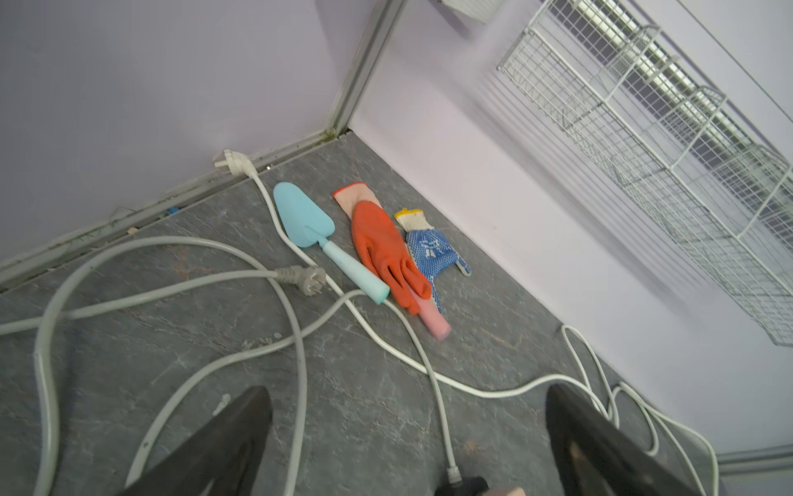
Is the gripper's horizontal pixel coordinate larger or smaller than the light blue trowel's, when x is measured from the left edge of the camera image?
Answer: Larger.
If the blue-dotted glove at pixel 433,253 and the light blue trowel are sorted by x with reverse=True, which ends up last, the blue-dotted glove at pixel 433,253 or the light blue trowel?
Answer: The light blue trowel.
